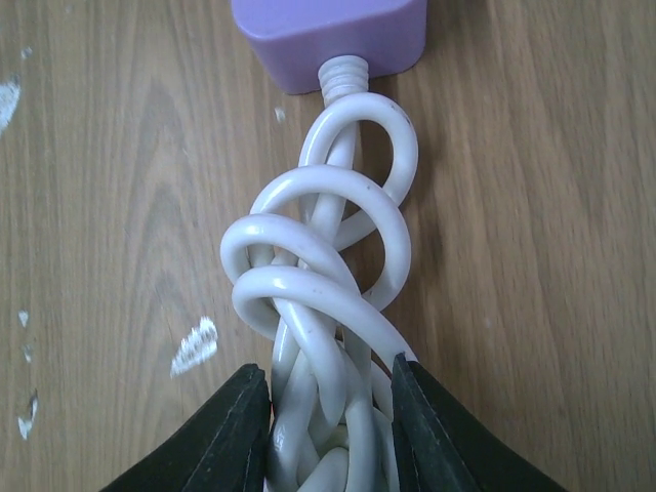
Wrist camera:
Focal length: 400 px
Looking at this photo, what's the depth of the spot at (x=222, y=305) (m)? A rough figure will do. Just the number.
0.13

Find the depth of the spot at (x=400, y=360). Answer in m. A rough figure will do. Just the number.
0.09

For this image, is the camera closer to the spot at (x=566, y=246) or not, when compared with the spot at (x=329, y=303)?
No.

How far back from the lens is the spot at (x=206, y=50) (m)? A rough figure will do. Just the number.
0.14

